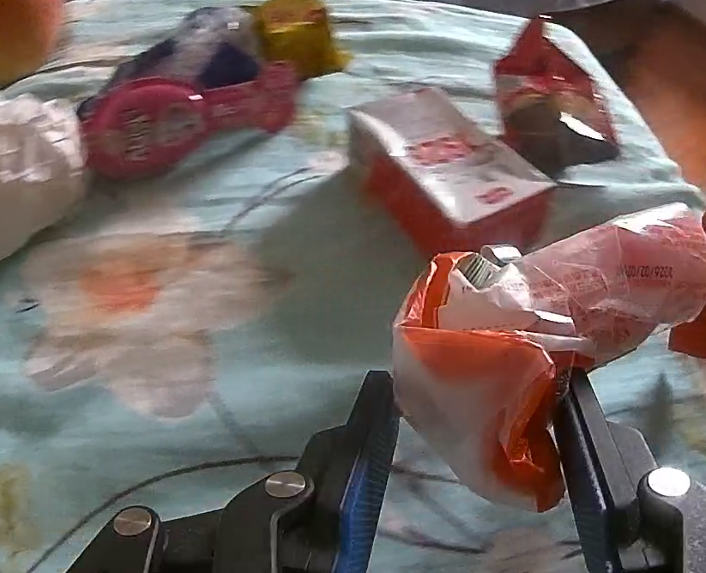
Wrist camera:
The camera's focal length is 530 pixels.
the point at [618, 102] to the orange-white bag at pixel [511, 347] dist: 29 centimeters.
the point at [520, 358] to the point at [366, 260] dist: 12 centimeters.
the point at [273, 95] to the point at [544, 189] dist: 13 centimeters.
